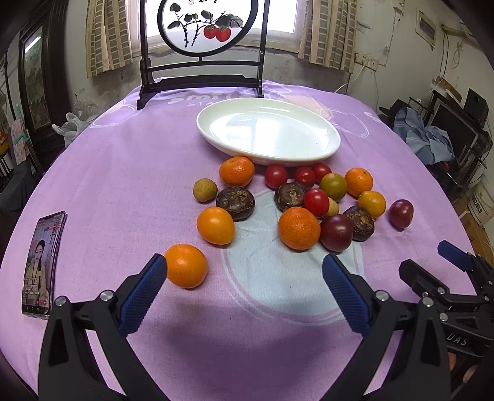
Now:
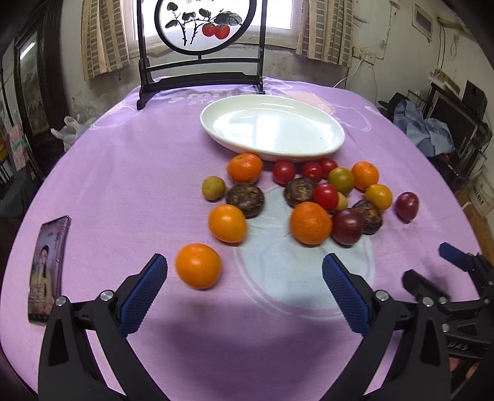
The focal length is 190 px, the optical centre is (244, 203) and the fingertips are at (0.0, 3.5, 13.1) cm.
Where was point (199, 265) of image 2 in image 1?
[185, 265]
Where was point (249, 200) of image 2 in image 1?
[238, 204]
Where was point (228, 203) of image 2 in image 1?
[217, 205]
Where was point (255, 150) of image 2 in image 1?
[248, 154]
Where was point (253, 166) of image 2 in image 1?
[245, 169]
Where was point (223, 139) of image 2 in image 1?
[217, 142]
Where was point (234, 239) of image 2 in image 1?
[222, 241]
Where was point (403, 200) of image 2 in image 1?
[397, 208]
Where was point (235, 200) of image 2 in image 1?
[224, 202]
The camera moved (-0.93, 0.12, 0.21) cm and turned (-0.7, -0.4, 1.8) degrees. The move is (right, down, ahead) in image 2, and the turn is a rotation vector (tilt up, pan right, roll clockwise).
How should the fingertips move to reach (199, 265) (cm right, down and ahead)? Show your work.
In image 1: (185, 265)
Lens distortion: too large to triangulate
Depth ≈ 13.6 cm
Right of the camera ≈ -3.4 cm
Down from the camera ≈ 4.7 cm
From the fingertips = (right, down, depth) - fingertips = (-3.4, 4.7, 13.6) - (0.0, 3.5, 13.1) = (-3.4, 1.2, 0.5) cm
If I closed now, would that point be between the fingertips? maybe
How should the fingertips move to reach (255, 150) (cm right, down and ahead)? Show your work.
In image 1: (248, 154)
Lens distortion: small
Without the rotation = (248, 154) rotated by (0.7, 0.4, -1.8) degrees = (248, 151)
Parallax in x = 248 - 255 = -7 px, too small to triangulate
Depth ≈ 22.5 cm
Right of the camera ≈ 1.4 cm
Down from the camera ≈ -6.4 cm
From the fingertips = (right, down, depth) - fingertips = (1.4, -6.4, 22.5) - (0.0, 3.5, 13.1) = (1.4, -9.9, 9.4) cm
If I closed now, would that point be between the fingertips? no
